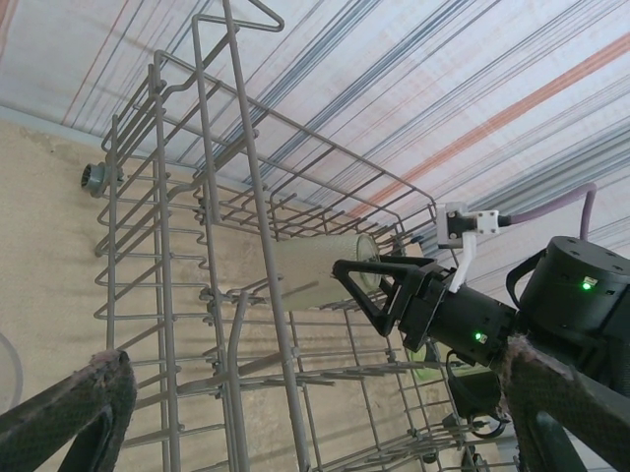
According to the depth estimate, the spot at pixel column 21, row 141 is 364 millimetres from the camera.
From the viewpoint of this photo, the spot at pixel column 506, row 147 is 707 millimetres away.
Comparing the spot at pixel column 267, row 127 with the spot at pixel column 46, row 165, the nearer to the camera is the spot at pixel column 46, row 165.
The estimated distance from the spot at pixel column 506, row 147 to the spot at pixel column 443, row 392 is 470 millimetres.
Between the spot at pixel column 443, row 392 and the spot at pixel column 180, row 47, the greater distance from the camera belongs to the spot at pixel column 443, row 392.
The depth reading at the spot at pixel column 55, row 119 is 415 millimetres.
